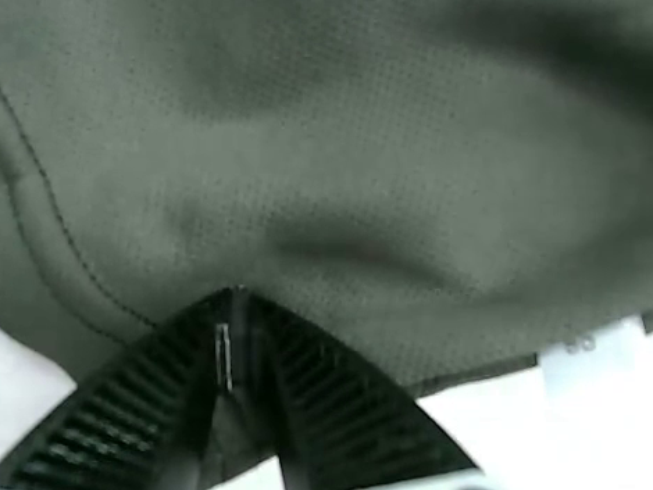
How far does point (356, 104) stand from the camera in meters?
0.11

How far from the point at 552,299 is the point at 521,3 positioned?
0.05m

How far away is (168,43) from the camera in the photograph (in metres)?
0.11

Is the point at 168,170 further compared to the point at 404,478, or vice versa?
the point at 168,170

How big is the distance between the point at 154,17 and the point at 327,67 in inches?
1.27

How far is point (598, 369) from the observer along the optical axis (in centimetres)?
12.7

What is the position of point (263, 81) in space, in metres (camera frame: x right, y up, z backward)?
(-0.011, 0.030, -0.112)

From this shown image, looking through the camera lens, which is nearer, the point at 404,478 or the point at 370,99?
the point at 404,478

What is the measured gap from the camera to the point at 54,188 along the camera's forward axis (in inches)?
4.42

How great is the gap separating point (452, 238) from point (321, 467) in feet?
0.17

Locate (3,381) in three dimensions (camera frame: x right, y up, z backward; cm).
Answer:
(-6.7, -2.8, -12.7)

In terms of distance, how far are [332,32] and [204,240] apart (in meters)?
0.04

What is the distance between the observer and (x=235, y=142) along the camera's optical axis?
114 millimetres

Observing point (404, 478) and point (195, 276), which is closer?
point (404, 478)

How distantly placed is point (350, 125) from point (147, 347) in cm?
5.3

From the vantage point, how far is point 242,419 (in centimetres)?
11.7

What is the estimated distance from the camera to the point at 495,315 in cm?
11.9

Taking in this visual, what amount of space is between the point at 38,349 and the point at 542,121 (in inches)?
4.09

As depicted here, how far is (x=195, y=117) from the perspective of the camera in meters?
0.11

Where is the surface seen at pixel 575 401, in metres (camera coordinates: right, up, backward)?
(0.048, -0.031, -0.129)

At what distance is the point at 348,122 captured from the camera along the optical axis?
0.11 metres
